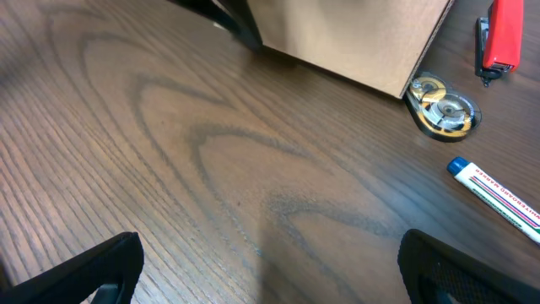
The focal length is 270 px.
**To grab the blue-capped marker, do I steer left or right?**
Right.

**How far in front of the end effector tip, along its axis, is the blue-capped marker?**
3.1 inches.

